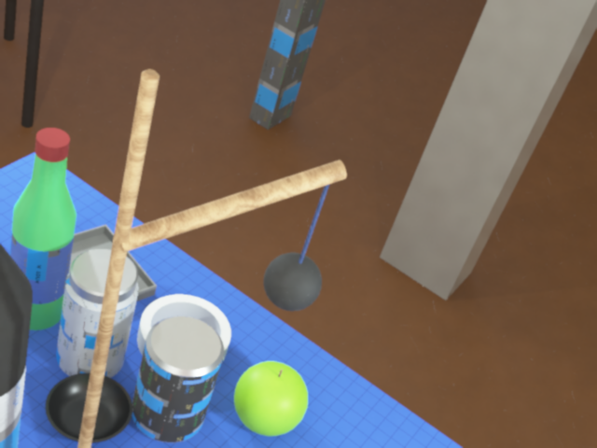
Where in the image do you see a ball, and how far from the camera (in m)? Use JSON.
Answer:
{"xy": [292, 282], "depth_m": 0.705}

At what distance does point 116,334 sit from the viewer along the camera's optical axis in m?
0.923

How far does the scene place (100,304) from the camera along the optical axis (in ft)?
2.925

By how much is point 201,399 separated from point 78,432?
0.125 metres

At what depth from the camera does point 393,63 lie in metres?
2.971

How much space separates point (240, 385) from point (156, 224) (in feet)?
1.209

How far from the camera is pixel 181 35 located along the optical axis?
2.775m

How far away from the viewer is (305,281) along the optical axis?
27.85 inches

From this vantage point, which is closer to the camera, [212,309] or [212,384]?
[212,384]

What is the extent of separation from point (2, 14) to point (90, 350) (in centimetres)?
193.6

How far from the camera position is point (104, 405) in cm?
94.3

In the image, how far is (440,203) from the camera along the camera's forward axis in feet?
6.822

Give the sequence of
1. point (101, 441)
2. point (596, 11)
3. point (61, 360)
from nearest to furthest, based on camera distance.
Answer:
point (101, 441) → point (61, 360) → point (596, 11)

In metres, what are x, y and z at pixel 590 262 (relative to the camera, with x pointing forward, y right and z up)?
(2.446, 0.749, -0.099)

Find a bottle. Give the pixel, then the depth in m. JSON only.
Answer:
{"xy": [46, 228], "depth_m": 0.908}

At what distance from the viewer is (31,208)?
901 mm

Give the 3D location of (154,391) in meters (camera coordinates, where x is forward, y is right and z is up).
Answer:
(0.888, -0.134, -0.156)

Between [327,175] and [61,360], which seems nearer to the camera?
[327,175]

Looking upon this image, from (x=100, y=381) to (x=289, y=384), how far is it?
11.01 inches
